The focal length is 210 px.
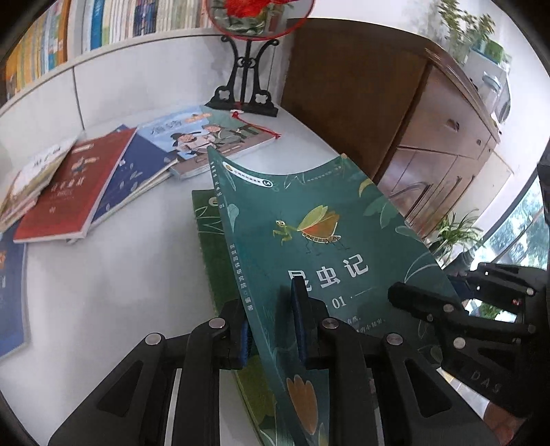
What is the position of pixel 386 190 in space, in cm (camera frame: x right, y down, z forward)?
(21.2, -7.2, 34.7)

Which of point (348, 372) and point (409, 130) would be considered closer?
point (348, 372)

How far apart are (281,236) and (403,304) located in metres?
0.102

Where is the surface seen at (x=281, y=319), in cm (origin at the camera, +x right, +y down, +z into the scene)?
(0.5, 5.1, 11.2)

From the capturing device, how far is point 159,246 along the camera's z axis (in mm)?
169

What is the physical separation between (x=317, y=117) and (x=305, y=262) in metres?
0.361

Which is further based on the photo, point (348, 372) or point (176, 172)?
point (176, 172)

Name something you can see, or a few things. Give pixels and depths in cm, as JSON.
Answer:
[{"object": "black stand", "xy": [246, 93], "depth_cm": 38.5}]

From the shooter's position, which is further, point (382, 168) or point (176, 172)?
point (382, 168)

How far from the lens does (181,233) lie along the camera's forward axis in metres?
0.182

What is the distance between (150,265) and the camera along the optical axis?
15.6cm

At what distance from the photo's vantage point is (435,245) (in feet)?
3.554

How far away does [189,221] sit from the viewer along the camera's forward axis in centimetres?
19.2

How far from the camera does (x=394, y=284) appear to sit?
0.126m

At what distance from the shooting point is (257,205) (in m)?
0.167

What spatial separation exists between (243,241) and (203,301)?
0.062 meters

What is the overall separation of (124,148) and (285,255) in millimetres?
277

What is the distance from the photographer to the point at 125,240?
0.542ft
